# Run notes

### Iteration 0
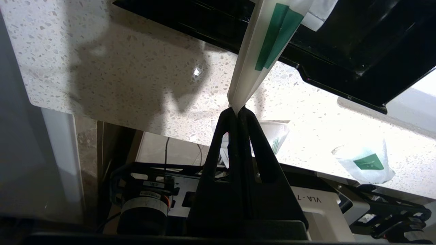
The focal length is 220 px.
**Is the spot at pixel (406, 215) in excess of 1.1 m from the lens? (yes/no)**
No.

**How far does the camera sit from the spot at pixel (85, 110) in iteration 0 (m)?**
0.261 m.

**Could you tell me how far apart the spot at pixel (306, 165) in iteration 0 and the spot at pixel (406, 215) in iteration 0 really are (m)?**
0.456 m.


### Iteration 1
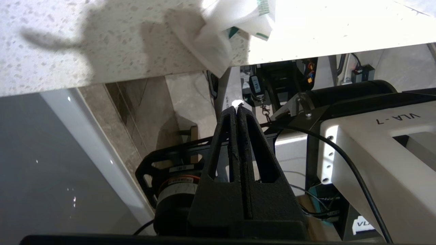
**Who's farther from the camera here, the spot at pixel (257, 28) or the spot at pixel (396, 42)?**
The spot at pixel (396, 42).

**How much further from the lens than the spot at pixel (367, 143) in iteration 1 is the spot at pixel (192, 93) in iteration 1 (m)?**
0.964 m.

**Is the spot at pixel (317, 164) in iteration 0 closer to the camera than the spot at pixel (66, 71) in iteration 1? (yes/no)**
No.


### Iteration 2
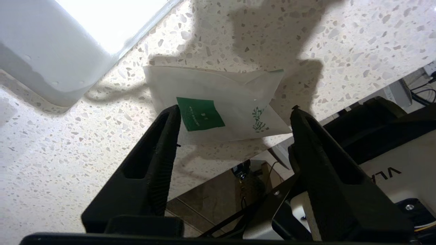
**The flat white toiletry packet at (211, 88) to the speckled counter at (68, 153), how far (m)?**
0.153 m.

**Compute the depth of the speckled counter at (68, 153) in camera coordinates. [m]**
0.198 m.

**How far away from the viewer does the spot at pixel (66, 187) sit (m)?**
0.225 m.

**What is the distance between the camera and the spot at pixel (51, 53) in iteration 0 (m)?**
0.204 m.

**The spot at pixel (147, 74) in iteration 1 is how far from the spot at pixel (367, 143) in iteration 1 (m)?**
0.292 m.

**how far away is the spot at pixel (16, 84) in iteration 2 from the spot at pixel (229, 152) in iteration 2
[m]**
0.170 m.

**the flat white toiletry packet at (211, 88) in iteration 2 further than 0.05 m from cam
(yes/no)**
Yes.

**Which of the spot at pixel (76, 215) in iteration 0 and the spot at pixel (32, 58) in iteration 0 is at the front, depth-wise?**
The spot at pixel (32, 58) in iteration 0.

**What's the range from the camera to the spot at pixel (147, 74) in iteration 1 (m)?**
0.229 m.

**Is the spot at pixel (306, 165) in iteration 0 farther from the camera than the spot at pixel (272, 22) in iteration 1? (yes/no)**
Yes.

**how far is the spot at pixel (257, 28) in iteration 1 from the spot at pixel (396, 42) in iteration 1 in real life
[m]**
0.160 m.

